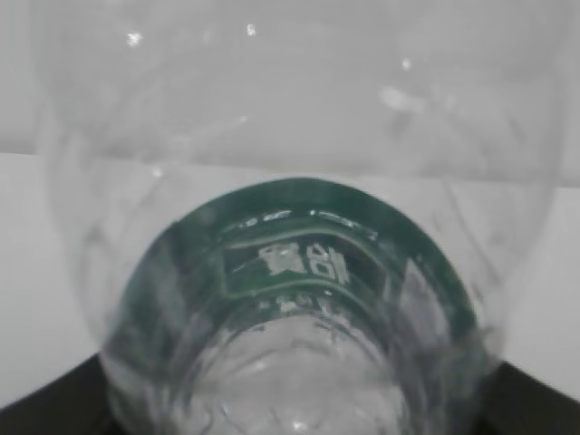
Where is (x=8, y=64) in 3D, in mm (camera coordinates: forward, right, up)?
(412, -261, 126)

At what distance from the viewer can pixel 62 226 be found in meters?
0.342

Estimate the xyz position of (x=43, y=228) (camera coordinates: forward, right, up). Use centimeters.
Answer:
(33.5, -18.6, -2.1)

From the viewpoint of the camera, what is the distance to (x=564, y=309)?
0.268 meters

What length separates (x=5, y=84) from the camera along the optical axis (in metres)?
0.425

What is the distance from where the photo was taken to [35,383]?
0.226m

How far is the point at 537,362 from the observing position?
236 millimetres

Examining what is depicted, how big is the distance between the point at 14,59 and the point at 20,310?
25.8cm

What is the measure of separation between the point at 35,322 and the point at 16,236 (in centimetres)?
9.5

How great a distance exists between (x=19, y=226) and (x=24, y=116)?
6.26 inches

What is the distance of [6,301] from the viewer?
273mm

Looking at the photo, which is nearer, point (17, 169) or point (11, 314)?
point (11, 314)

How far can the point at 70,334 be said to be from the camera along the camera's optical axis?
0.826ft

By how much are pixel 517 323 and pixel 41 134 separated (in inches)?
17.01

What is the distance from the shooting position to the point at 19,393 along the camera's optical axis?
221 mm

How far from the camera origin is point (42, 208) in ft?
1.169

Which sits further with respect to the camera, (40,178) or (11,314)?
(40,178)

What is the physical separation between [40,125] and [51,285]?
215 mm

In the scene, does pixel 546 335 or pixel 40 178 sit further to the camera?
pixel 40 178

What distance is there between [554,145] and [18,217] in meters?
0.452

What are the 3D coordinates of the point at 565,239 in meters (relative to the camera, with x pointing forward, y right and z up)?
(0.326, 0.198, -0.028)
